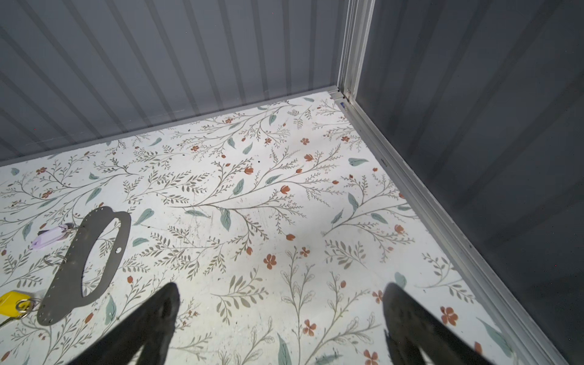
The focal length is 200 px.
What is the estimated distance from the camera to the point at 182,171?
1.203 feet

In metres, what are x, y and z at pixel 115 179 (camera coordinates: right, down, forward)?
(-0.300, 0.001, 0.367)

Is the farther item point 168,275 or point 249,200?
point 249,200

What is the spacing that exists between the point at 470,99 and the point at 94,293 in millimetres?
518

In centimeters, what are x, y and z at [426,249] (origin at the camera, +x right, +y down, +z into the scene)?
(18.0, 8.2, 25.5)

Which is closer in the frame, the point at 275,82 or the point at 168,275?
the point at 168,275

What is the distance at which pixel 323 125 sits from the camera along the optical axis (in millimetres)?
409

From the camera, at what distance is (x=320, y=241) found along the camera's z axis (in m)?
0.272

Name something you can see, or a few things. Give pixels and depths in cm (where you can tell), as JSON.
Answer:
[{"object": "yellow key", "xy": [8, 303]}, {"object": "pale lilac key", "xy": [50, 236], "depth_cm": 30.5}]

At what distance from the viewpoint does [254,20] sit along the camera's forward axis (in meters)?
0.385

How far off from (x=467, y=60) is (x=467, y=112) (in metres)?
0.057

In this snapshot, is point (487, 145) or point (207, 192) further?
point (207, 192)

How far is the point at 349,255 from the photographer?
258 millimetres

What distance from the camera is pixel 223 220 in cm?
30.3

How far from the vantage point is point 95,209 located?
0.331 m

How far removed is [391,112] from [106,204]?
0.531m

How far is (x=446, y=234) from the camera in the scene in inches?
10.85

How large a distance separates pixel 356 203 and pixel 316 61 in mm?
330
